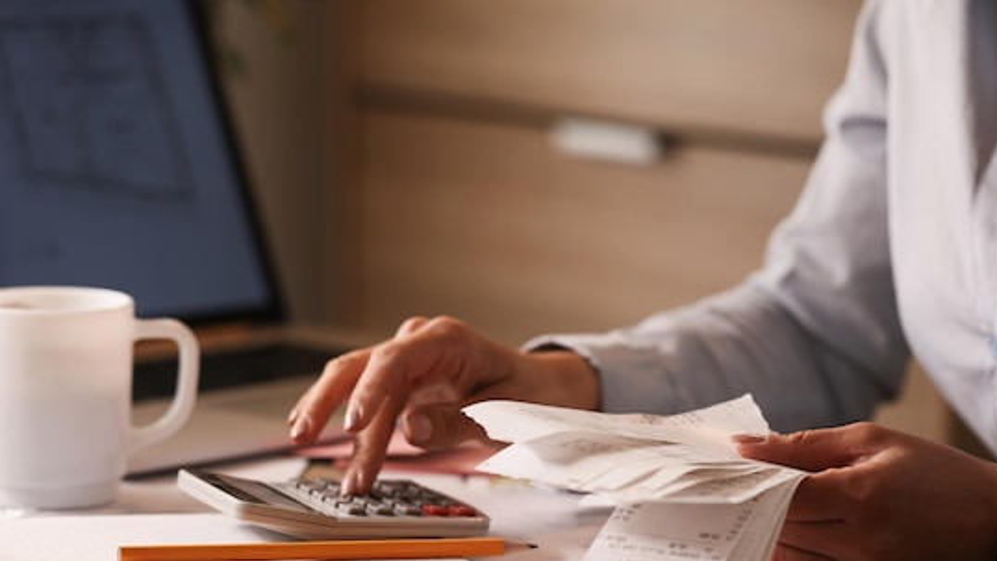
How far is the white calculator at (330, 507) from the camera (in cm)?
109.0
